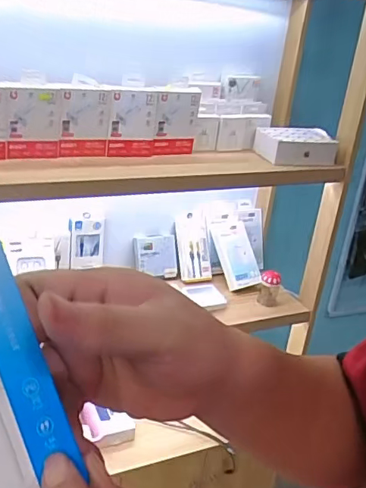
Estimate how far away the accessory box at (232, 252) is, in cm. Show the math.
Opposite edges: (224, 221), (247, 288)
Real span ≈ 18.7 cm
Span in the image = sqrt((247 - 224)^2 + (288 - 221)^2) = 71 px
Focal length ≈ 480 px
Distance from the camera = focal length * real span / span in the image = 480 * 18.7 / 71 = 126.4 cm
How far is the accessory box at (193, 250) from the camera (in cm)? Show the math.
Opposite edges: (189, 211), (197, 282)
Real span ≈ 19.1 cm
Span in the image = sqrt((197 - 189)^2 + (282 - 211)^2) = 71 px
Distance from the camera = focal length * real span / span in the image = 480 * 19.1 / 71 = 129.1 cm
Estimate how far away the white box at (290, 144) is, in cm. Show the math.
Opposite edges: (252, 146), (338, 146)
Real span ≈ 19.3 cm
Span in the image = 338 - 252 = 86 px
Distance from the camera = focal length * real span / span in the image = 480 * 19.3 / 86 = 107.7 cm
